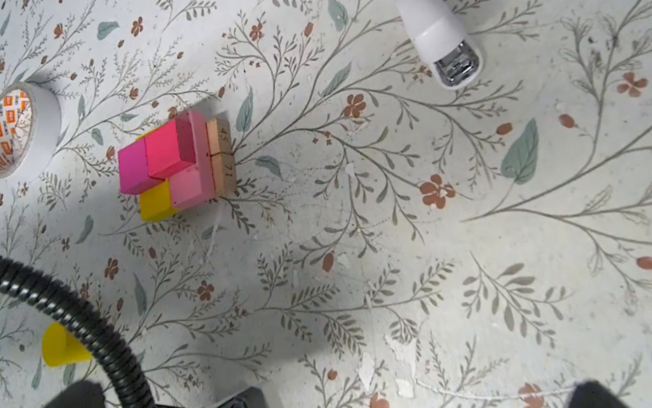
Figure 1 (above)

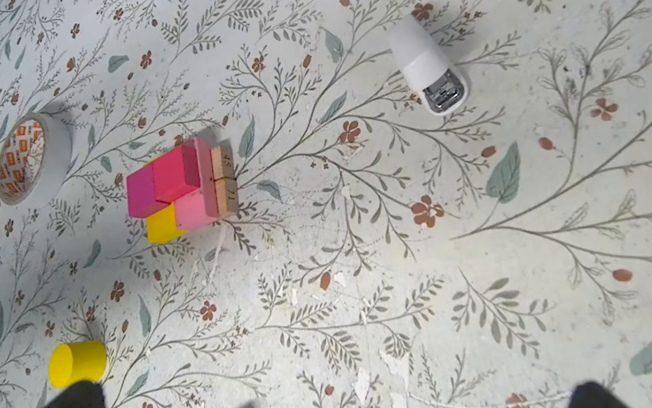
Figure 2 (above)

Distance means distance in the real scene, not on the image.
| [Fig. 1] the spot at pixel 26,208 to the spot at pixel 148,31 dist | 8.2 in |
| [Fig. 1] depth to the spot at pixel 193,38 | 15.0 in |
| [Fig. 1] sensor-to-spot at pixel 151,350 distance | 14.6 in |
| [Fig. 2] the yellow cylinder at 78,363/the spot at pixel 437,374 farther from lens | the yellow cylinder at 78,363 |
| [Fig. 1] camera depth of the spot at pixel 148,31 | 16.2 in |
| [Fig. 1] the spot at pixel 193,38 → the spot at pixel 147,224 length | 5.8 in |
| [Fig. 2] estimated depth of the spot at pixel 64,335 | 17.5 in |
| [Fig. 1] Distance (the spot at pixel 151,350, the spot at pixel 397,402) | 7.6 in |
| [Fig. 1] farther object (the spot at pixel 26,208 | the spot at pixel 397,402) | the spot at pixel 26,208 |
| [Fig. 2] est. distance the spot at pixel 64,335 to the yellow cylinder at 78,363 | 2.7 in |
